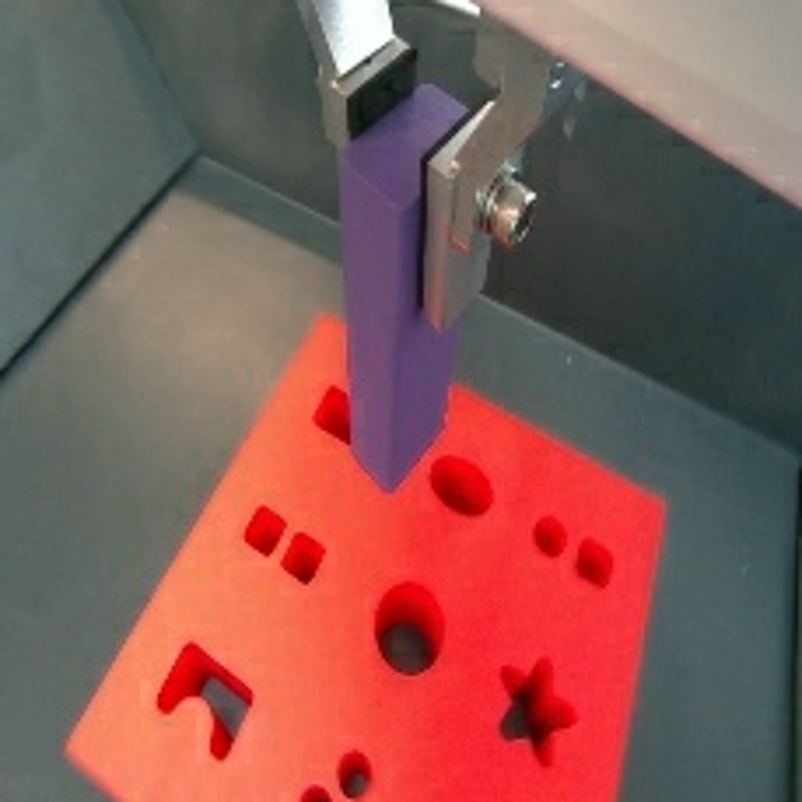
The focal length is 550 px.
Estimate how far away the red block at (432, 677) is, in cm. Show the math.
Real size ≈ 22.7 cm
Edge pixels: (188, 541), (616, 779)
Size in pixels = √((616 - 188)² + (779 - 541)²) = 490 px
Distance from the camera = focal length × real size / size in pixels = 550 × 22.7 / 490 = 25.5 cm
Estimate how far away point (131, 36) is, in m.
0.480
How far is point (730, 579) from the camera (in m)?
0.343
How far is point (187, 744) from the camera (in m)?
0.247
